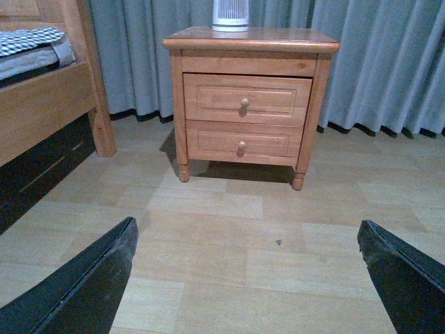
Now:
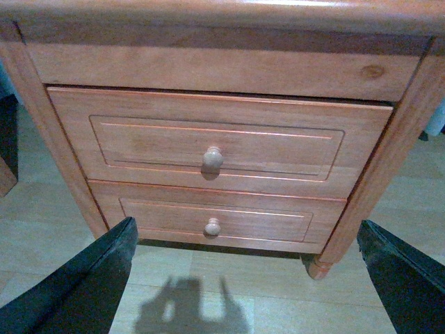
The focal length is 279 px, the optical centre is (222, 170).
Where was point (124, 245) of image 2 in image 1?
on the gripper
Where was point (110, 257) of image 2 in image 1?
on the gripper
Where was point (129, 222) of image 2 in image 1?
on the gripper
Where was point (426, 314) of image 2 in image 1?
on the gripper
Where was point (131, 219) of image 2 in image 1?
on the gripper
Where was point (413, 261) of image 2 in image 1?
on the gripper
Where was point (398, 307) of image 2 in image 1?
on the gripper
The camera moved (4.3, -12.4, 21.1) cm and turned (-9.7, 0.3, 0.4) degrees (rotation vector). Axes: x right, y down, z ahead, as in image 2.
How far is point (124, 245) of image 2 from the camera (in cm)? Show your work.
Match in image 1: it moves with the camera, so can't triangulate
Depth: about 9.0 cm
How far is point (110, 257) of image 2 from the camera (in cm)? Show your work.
Match in image 1: it moves with the camera, so can't triangulate
Depth: about 8.0 cm
